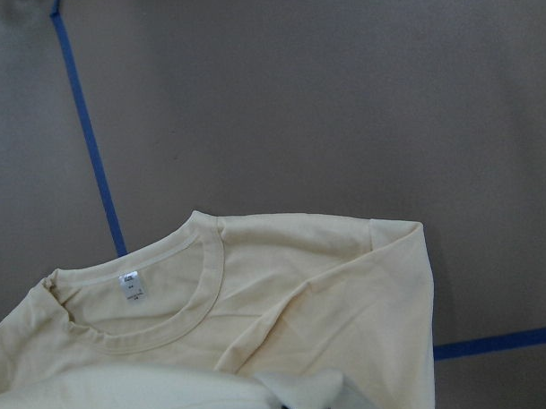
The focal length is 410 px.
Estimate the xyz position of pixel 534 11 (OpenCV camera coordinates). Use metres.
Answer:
(0.159, -0.118, 0.252)

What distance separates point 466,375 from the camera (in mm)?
274

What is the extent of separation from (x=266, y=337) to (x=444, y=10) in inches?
10.06

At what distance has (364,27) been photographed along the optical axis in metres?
0.283

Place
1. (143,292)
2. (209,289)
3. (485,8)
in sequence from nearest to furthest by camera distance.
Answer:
(485,8) → (209,289) → (143,292)

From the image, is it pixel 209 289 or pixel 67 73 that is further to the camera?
pixel 67 73

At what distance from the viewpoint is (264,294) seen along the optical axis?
30.7 centimetres

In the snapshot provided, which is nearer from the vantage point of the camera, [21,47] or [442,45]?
[442,45]

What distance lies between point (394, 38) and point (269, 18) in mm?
92

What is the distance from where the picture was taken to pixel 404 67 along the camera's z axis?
27.6 cm

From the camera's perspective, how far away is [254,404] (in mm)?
212

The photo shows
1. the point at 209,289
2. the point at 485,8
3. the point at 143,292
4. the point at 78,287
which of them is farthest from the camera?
the point at 78,287

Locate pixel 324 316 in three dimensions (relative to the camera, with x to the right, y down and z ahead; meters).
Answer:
(0.036, 0.078, 0.288)

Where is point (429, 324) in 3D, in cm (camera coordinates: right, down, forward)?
(10.3, 7.9, 27.3)

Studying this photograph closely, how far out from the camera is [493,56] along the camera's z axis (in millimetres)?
260

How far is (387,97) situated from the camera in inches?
11.03

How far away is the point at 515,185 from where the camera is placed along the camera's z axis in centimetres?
26.0

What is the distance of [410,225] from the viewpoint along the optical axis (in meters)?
0.278

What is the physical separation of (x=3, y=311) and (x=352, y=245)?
347 millimetres

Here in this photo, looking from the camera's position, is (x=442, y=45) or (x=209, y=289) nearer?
(x=442, y=45)

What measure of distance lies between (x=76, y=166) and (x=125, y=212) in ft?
0.211

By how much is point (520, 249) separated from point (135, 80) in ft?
1.015

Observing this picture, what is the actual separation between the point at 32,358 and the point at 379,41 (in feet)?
1.327
